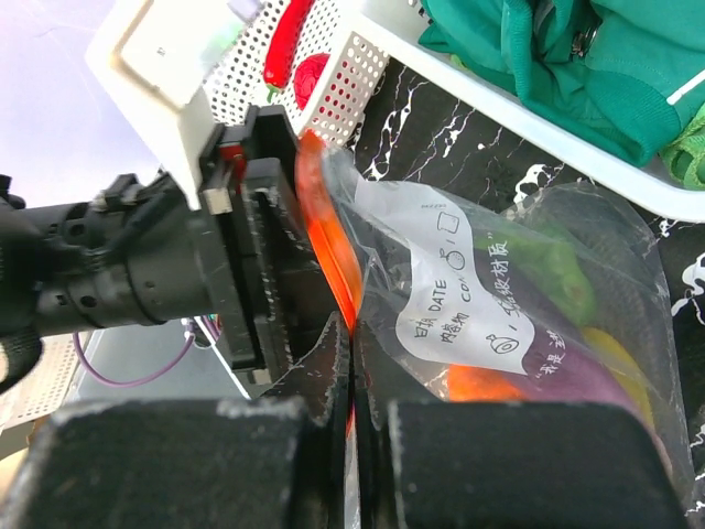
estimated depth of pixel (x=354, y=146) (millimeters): 470
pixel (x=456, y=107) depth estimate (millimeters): 396
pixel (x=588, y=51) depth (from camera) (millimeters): 269
